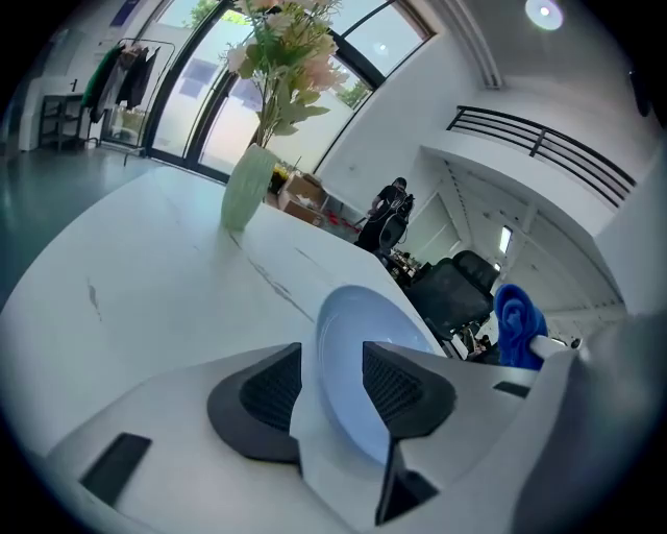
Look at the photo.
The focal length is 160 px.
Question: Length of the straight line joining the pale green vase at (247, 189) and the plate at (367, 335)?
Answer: 271 mm

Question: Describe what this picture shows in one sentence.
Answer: A gripper with black fingers is at a pale blue plate on a white marbled table with a vase of flowers, in a bright room with large glass doors, a clothes rack, an office chair and a person in dark clothes in the background.

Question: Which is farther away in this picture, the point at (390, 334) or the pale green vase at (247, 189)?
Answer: the point at (390, 334)

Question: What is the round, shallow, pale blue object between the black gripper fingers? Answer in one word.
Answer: Plate

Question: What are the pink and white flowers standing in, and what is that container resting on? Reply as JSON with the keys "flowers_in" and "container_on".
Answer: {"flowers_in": "vase", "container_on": "table"}

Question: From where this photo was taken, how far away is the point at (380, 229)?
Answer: 1915 mm

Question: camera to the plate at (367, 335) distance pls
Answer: 228 mm

